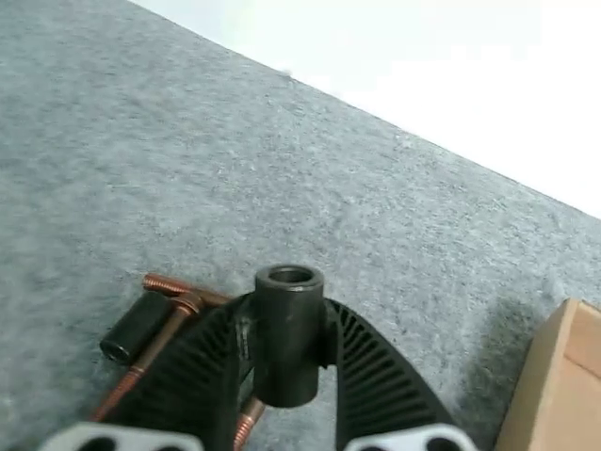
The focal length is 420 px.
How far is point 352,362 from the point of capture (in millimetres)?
97

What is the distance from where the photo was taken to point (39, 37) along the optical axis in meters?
0.425

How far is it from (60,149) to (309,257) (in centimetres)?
19.4

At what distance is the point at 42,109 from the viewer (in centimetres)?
33.8

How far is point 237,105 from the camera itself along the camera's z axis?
1.365 ft

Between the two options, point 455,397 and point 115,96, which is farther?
point 115,96

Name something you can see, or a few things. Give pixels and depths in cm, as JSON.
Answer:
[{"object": "black sleeve", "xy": [289, 340], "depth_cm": 10.9}]

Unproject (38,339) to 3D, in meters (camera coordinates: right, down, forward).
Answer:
(-0.125, 0.054, 0.206)

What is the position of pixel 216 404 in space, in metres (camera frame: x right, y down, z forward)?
(-0.016, 0.035, 0.084)

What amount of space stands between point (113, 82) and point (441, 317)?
34.5cm

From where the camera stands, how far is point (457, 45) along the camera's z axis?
1.324ft

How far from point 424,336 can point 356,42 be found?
1.041ft

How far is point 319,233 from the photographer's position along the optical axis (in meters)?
0.308

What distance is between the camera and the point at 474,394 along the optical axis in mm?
241

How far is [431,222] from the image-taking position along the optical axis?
0.353 meters

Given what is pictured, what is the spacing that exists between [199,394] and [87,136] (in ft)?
0.976

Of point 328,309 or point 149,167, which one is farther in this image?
point 149,167

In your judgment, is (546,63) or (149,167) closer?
(149,167)
